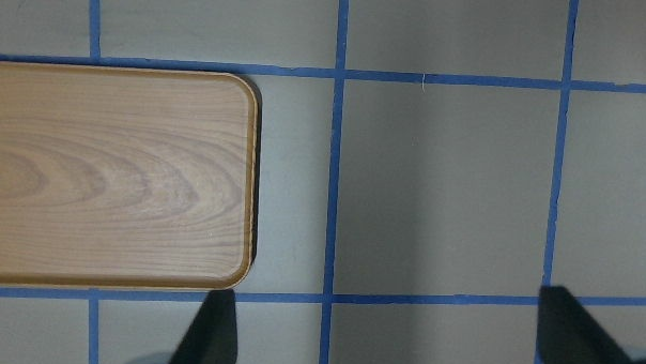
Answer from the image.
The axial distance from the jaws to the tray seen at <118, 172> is 33.9 centimetres.
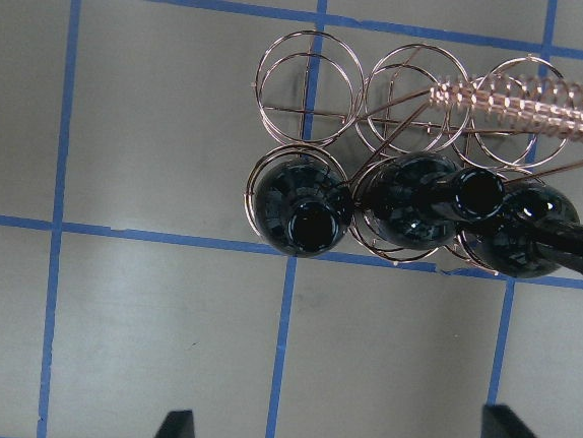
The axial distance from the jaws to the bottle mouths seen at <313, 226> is 8.4 centimetres.
